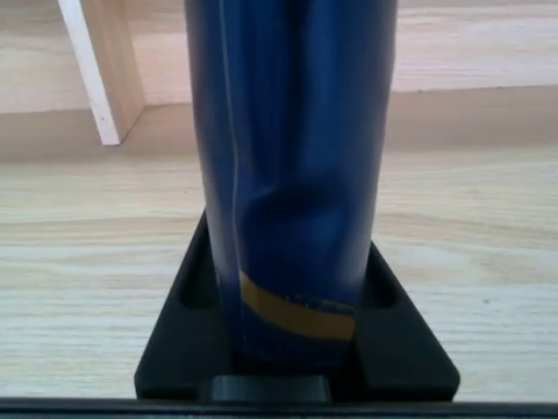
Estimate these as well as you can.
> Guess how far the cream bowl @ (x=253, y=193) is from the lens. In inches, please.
I'd need a view that shows the cream bowl, and this one doesn't.
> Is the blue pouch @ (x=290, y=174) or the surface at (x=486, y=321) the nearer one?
The blue pouch @ (x=290, y=174)
